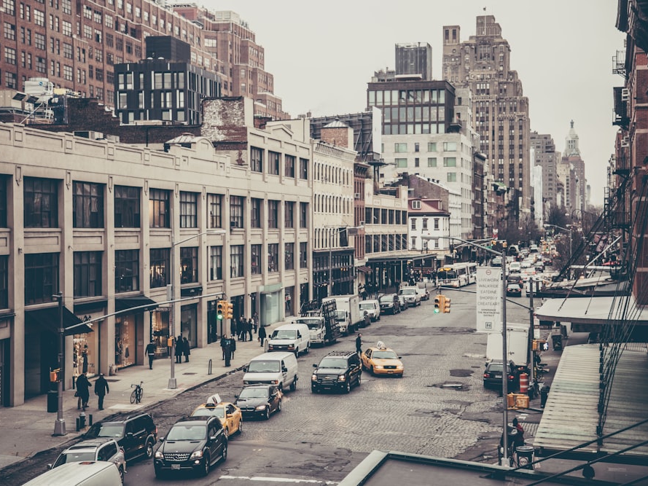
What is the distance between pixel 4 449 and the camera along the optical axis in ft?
101

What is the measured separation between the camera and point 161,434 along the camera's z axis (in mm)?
32804

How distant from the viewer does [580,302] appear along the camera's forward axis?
151ft

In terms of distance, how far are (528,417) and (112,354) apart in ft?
77.1

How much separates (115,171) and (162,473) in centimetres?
2595

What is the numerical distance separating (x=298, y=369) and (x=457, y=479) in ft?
114

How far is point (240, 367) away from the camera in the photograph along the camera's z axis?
49480mm

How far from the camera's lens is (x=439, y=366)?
49.8 meters

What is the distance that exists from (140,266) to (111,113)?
94.0 feet

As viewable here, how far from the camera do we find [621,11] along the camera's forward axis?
46.1m

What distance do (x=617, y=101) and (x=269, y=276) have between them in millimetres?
31573

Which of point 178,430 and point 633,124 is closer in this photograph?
point 178,430

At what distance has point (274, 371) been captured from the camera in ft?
133

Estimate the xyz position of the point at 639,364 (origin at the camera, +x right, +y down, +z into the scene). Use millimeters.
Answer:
(12310, 4748, 32430)

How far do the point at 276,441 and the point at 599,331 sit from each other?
2422 centimetres

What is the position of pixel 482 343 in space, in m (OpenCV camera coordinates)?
(11.37, 7.23, 59.88)

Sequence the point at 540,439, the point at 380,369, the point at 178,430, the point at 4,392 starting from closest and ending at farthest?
the point at 540,439 < the point at 178,430 < the point at 4,392 < the point at 380,369

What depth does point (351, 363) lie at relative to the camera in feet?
141

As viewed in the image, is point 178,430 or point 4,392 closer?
point 178,430

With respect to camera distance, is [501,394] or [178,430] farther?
[501,394]

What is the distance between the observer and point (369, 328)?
6972 cm

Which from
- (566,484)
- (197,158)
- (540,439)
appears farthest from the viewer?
(197,158)

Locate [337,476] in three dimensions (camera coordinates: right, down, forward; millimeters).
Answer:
(419, 7474, 26638)
